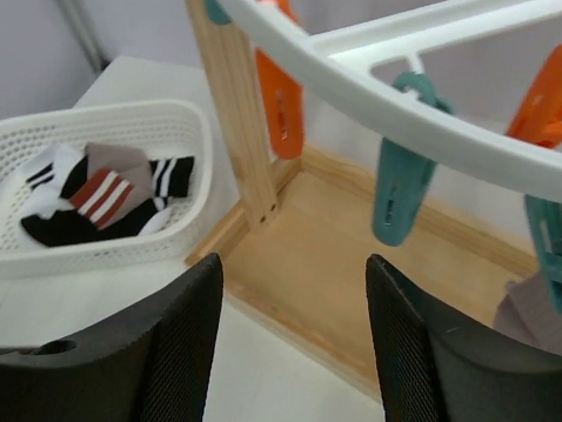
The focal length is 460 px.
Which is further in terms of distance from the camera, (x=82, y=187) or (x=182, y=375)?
(x=82, y=187)

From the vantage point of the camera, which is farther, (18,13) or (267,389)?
(18,13)

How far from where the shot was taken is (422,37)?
0.138 meters

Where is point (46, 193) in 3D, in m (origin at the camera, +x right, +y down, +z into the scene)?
(-0.335, -0.025, 0.666)

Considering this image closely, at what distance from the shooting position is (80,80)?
34.86 inches

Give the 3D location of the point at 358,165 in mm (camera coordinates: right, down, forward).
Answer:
(103, -61, 609)

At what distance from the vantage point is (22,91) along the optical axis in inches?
30.44

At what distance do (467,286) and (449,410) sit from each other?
51.9 centimetres

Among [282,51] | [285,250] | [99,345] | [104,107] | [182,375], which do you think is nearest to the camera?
[99,345]

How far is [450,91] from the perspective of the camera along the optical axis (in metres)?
0.680

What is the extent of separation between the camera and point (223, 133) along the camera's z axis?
1.533 feet

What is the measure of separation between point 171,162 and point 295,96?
533 mm

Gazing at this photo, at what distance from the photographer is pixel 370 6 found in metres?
0.617

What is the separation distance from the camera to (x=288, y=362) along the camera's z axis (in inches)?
20.40

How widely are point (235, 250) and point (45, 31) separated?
0.521 metres

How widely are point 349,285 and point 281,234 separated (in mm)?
115

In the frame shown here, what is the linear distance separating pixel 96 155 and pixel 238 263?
0.255 m

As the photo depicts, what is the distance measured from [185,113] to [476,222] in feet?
1.380

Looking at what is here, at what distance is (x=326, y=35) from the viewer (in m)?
0.131

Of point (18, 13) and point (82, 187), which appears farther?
point (18, 13)

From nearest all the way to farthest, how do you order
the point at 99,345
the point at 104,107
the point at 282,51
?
the point at 99,345
the point at 282,51
the point at 104,107

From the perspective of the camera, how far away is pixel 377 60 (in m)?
0.132

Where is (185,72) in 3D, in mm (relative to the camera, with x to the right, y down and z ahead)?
(-172, -250, 834)
